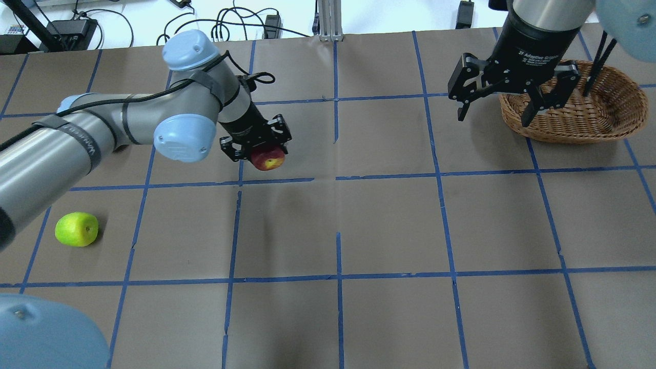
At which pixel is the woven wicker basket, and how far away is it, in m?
(614, 105), 0.906 m
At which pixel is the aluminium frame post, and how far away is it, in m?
(330, 11), 0.971 m
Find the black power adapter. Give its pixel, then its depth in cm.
(465, 14), 115.5 cm
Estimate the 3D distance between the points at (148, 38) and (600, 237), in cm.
143.8
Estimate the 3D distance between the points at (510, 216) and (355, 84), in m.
0.52
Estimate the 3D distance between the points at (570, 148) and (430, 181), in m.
0.35
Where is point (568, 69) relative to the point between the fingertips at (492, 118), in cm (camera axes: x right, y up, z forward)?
5.1, 4.2, -9.5
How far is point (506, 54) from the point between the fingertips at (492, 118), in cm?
13.4
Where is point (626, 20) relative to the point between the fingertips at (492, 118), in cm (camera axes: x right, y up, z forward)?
-4.6, 1.0, -29.7
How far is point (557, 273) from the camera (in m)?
0.77
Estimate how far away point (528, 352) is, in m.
0.71
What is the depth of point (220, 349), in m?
0.74
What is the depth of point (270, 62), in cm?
104.7
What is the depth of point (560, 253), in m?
0.78
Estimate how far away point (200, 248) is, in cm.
83.0
